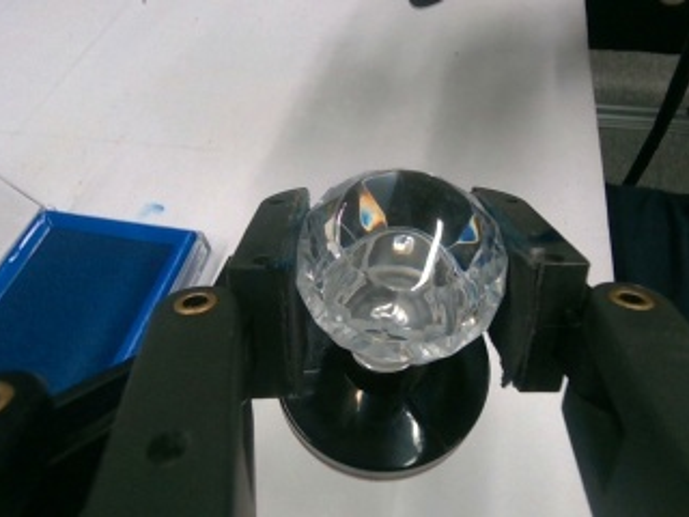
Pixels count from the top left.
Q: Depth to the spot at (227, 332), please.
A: about 0.070m
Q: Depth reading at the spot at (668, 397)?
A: about 0.055m
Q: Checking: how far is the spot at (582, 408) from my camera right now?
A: about 0.074m
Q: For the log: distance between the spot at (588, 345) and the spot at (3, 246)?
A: about 0.277m
